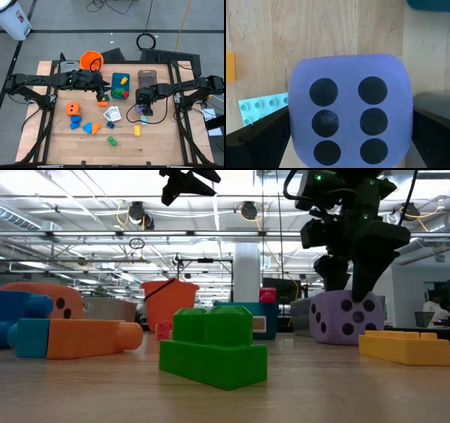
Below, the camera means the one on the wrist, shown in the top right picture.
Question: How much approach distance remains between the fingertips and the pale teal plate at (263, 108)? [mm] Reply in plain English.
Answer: In the gripper's forward direction, the gap from the tips to the pale teal plate at (263, 108) measures 47mm.

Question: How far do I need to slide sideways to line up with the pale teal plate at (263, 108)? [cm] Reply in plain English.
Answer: The lateral offset of the pale teal plate at (263, 108) from the gripper fingertips is 8.6cm left.

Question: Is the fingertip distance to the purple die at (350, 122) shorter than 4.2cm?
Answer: Yes.

